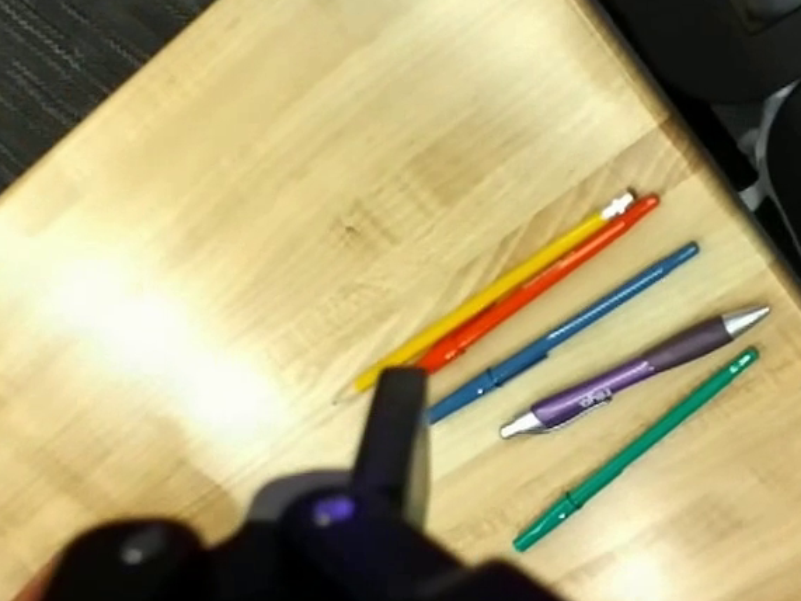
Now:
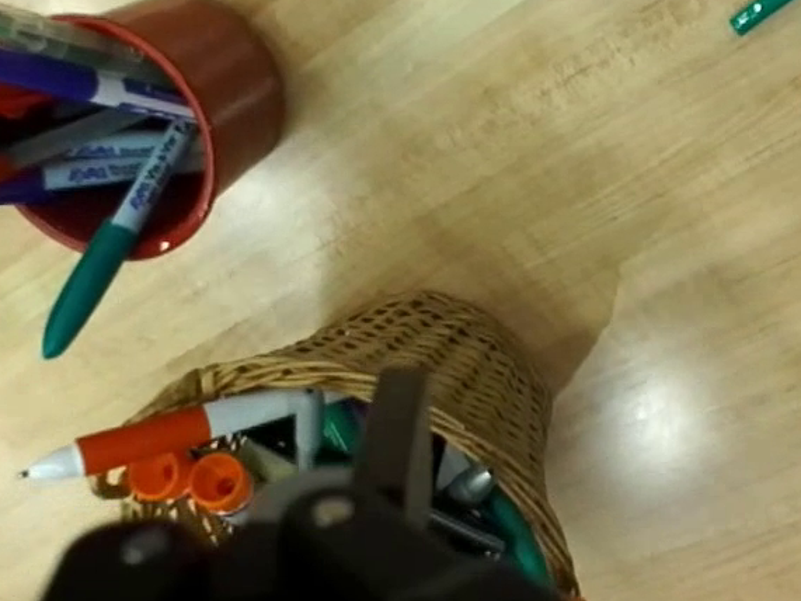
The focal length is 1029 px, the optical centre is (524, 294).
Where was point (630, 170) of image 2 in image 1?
out of view
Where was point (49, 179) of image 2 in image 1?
out of view
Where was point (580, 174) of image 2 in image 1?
out of view
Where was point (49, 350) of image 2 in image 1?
out of view
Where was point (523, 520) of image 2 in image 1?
out of view
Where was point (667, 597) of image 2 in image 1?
out of view
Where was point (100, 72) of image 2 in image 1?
out of view
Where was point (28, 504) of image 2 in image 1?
out of view
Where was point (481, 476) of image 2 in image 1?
out of view
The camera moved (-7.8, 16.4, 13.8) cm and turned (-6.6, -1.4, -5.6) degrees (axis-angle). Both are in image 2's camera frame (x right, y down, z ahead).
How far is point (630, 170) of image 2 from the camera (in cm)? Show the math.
Same point in image 1: out of view, so can't triangulate
Estimated depth: about 41.8 cm
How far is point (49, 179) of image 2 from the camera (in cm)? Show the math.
Same point in image 1: out of view, so can't triangulate
Estimated depth: about 37.9 cm
